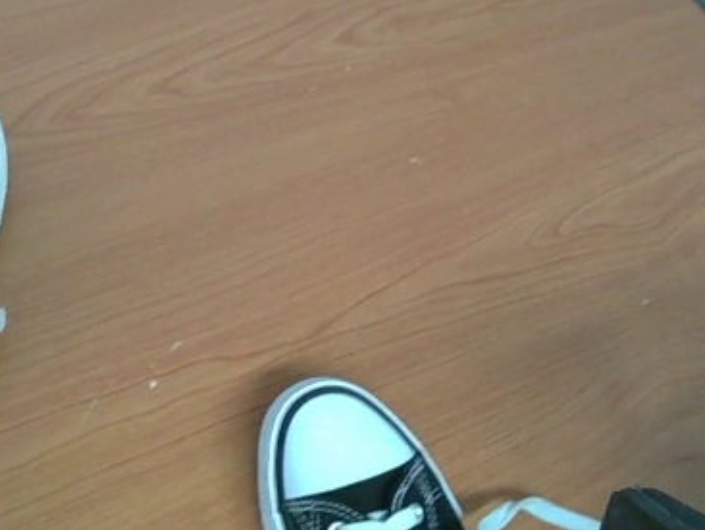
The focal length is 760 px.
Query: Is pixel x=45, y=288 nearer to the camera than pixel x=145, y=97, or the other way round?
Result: Pixel x=45, y=288
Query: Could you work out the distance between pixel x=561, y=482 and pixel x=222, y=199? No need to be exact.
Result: 25 cm
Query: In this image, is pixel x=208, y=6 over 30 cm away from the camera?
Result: Yes
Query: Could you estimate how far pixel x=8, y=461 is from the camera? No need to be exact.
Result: 33 cm
